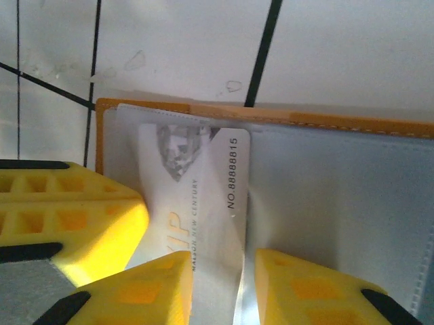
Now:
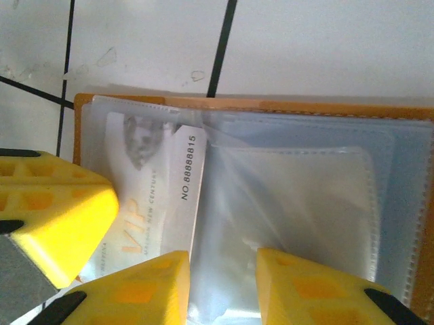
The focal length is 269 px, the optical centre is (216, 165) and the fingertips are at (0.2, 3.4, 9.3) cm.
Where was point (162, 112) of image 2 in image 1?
[193, 121]
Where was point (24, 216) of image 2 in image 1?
[62, 238]
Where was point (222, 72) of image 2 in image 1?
[261, 83]
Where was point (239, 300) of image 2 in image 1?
out of view
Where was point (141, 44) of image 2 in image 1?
[171, 49]
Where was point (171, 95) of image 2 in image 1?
[205, 104]
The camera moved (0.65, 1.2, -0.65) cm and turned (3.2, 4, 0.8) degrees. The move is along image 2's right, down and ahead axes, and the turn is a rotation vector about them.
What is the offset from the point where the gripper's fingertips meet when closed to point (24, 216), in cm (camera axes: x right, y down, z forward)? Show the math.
In image 1: (62, 238)
Lens distortion: small
Corrected for the turn = (62, 238) rotated by (-3.2, -4, -0.8) degrees = (34, 261)
Parallax in y = 261 − 216 = 45 px
Pixels from centre = 261 − 165 = 96 px
Depth = (focal length × move down − pixels from centre × move ahead) ÷ parallax = (269 × 1.2 − 96 × (-0.65)) ÷ 45 = (322.8 − (-62.4)) ÷ 45 = 385.2 ÷ 45 = 8.6 cm
Right of the camera = (x − centre x) × depth ÷ focal length = (24 − 216) × 8.6 ÷ 269 = -6.1 cm
Down from the camera = (y − centre y) × depth ÷ focal length = (216 − 165) × 8.6 ÷ 269 = 1.6 cm
Offset = (right, down, depth) − fingertips = (-6.1, 1.6, 8.6) − (0.2, 3.4, 9.3) = (-6.3, -1.8, -0.7) cm
Is that point where the fingertips would close? no
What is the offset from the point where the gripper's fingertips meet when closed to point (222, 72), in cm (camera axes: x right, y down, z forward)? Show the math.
In image 1: (261, 83)
Lens distortion: small
Corrected for the turn = (261, 83) rotated by (-3.2, -4, -0.8) degrees = (240, 99)
Parallax in y = 99 − 72 = 27 px
Pixels from centre = 99 − 165 = -66 px
Depth = (focal length × move down − pixels from centre × move ahead) ÷ parallax = (269 × 1.2 − (-66) × (-0.65)) ÷ 27 = (322.8 − 42.9) ÷ 27 = 279.9 ÷ 27 = 10.4 cm
Right of the camera = (x − centre x) × depth ÷ focal length = (222 − 216) × 10.4 ÷ 269 = 0.2 cm
Down from the camera = (y − centre y) × depth ÷ focal length = (72 − 165) × 10.4 ÷ 269 = -3.6 cm
Offset = (right, down, depth) − fingertips = (0.2, -3.6, 10.4) − (0.2, 3.4, 9.3) = (0.0, -7.0, 1.1) cm
Is that point where the fingertips would close? no
